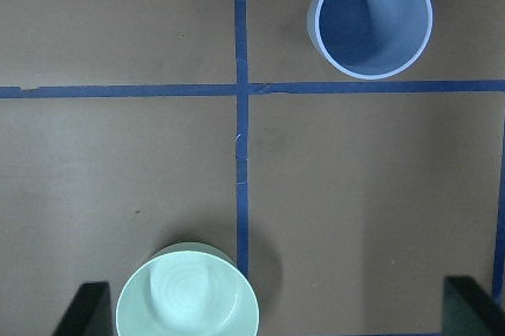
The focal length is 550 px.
- How far forward until the jaws are level with the mint-green bowl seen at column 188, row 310? No need to be exact.
- 0.32 m from the fingertips.
- Up or down from the gripper's aim in the wrist cam: how far to the mint-green bowl? No need to be exact.
- Moving 0.18 m down aligns it.
- how much left or right till im lined up with the mint-green bowl
No need to be exact.
- Probably 0.05 m to the left.
